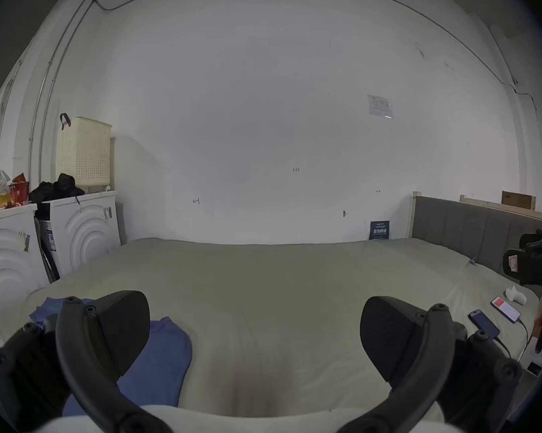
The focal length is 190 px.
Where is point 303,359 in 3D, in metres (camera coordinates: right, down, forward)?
(0.078, 0.321, 0.343)

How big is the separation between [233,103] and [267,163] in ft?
1.509

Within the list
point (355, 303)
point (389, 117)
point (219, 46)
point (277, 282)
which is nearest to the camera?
point (355, 303)

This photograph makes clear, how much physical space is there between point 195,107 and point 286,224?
98.7 cm

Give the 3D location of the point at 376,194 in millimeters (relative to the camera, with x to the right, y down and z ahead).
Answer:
(755, -146, 1214)

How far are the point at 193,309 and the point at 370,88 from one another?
1673 mm

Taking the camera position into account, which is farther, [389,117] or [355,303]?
[389,117]

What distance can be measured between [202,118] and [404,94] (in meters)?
1.597

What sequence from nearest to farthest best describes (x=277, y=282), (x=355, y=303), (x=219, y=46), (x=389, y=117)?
(x=355, y=303) < (x=277, y=282) < (x=219, y=46) < (x=389, y=117)

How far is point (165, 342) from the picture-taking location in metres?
0.345

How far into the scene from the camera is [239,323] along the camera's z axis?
46.2 cm

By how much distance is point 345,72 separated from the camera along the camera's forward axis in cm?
104.0

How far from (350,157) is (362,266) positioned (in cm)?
72.4

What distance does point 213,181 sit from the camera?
114.2cm

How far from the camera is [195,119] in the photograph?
41.56 inches

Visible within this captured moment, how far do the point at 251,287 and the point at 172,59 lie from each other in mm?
1591

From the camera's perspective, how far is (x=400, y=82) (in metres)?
1.060

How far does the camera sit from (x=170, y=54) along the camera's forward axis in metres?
0.925

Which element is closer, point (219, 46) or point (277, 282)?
point (277, 282)

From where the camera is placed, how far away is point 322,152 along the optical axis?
1144 mm

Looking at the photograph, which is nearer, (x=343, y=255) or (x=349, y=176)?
(x=343, y=255)

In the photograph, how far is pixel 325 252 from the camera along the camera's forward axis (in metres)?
1.026

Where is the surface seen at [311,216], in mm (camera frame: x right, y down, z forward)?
(267, 3, 1213)
